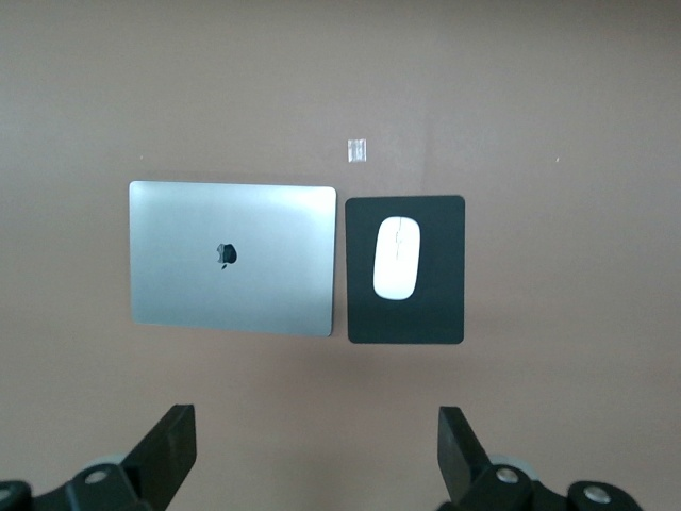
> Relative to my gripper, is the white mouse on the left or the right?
right
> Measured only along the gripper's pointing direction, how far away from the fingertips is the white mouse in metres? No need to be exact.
roughly 0.41 meters
